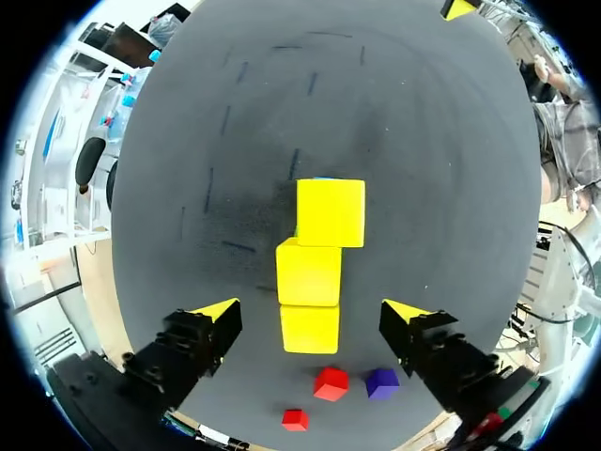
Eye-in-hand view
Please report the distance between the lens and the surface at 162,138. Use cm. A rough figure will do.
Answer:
18 centimetres
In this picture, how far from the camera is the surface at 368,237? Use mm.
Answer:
174 millimetres
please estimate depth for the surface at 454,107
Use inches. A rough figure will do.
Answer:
6 inches
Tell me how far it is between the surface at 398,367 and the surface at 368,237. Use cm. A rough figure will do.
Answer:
18 centimetres
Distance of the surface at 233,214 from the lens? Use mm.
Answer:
182 millimetres
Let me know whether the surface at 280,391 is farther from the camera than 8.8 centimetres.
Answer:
Yes
